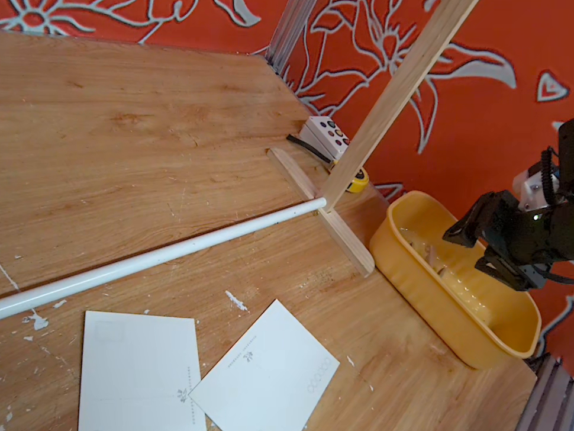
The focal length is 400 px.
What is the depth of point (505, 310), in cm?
58.4
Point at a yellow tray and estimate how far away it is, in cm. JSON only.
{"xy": [461, 317], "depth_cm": 48.8}
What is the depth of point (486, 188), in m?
0.650
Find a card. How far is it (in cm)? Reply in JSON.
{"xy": [260, 391], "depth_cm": 36.1}
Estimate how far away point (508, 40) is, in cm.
58.1
